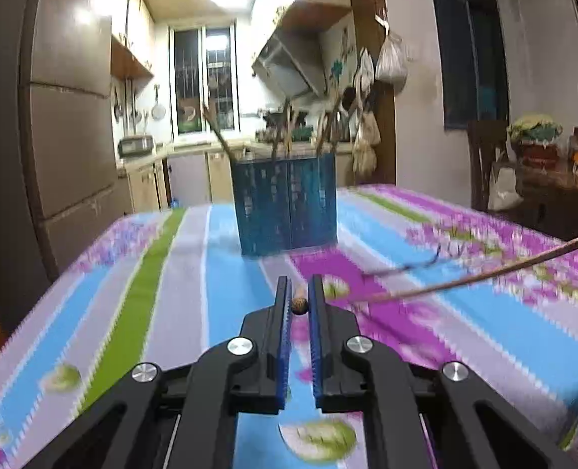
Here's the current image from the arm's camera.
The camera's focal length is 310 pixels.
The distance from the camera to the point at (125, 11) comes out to 1.57 metres.
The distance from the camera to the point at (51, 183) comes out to 0.62 metres.
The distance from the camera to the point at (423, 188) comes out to 1.58 metres.
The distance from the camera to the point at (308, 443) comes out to 0.16 metres.
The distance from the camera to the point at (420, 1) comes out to 1.23 metres.
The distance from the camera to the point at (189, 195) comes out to 2.94 metres.
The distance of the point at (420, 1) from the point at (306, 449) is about 1.92 metres.
